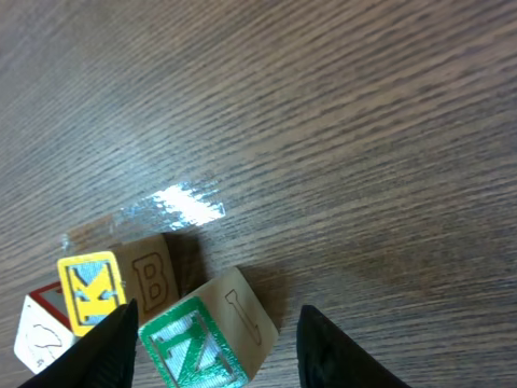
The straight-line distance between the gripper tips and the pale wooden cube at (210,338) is 1.1cm.
